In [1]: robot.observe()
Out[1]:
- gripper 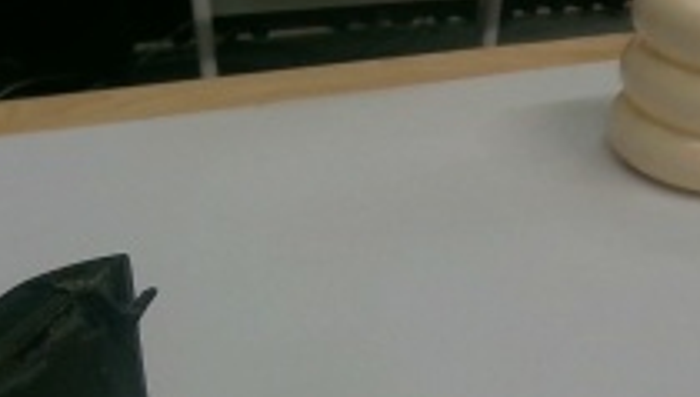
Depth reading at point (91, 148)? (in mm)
404
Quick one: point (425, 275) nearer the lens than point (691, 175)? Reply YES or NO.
YES
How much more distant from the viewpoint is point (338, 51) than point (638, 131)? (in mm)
1775
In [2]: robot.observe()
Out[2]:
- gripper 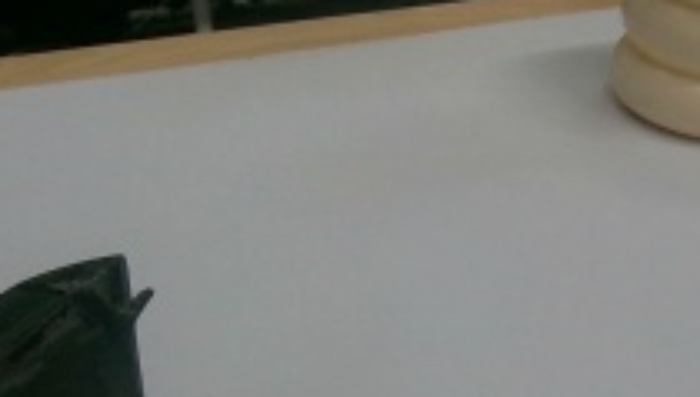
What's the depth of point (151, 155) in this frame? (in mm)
350
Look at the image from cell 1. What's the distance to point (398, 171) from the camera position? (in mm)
387
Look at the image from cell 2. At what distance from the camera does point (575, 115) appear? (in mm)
381
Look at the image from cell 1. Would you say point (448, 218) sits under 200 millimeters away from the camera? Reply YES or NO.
NO
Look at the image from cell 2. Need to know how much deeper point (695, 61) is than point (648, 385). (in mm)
111
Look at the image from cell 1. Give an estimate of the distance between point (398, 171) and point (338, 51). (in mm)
1810
